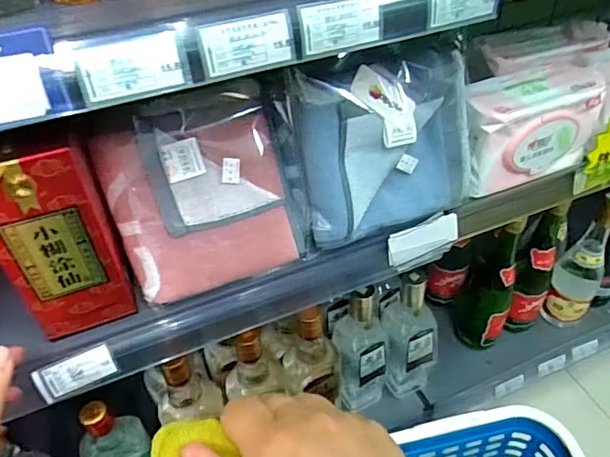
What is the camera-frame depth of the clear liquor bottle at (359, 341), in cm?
72.3
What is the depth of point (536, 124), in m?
0.55
